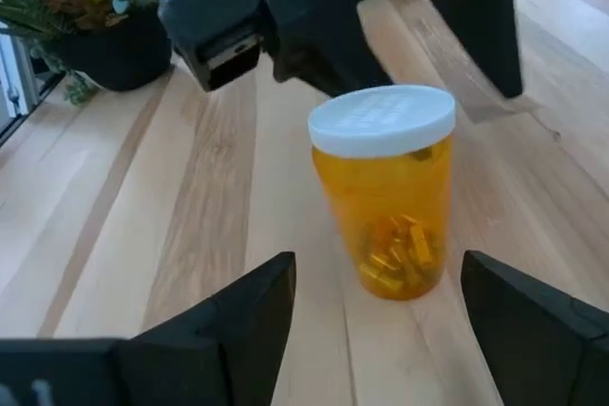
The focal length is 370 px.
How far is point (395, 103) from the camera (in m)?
0.115
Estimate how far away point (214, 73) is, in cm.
14.2
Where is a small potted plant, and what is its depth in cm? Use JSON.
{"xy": [99, 38], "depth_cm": 29.3}
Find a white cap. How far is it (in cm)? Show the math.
Pixel: (388, 120)
Edge pixels: (310, 132), (454, 111)
Apparent size = √((454 - 310)² + (132 - 111)²) = 146 px
True size ≈ 4.2 cm
Distance from the camera = focal length × true size / apparent size = 370 × 4.2 / 146 = 10.6 cm
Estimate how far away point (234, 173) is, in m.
0.222
